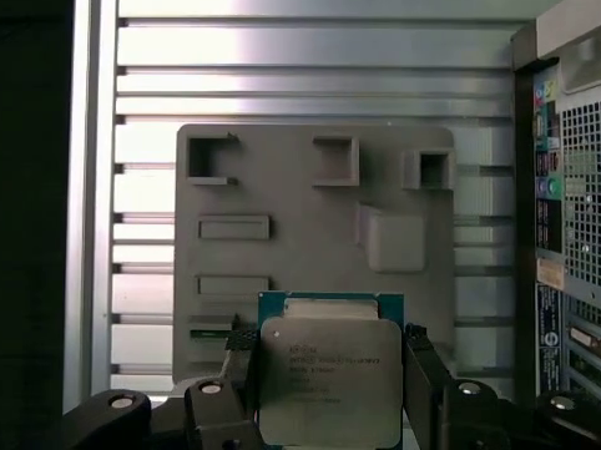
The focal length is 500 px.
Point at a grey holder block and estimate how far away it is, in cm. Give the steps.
Pixel: (430, 168)
Opposite edges: (402, 169), (455, 169)
Size in the image = 455 - 402 = 53 px
Physical size ~ 4.0 cm
Distance from the camera = focal length * physical size / size in the image = 500 * 4.0 / 53 = 37.7 cm
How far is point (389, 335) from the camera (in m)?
0.15
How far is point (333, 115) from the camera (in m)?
0.40
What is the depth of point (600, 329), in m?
0.31
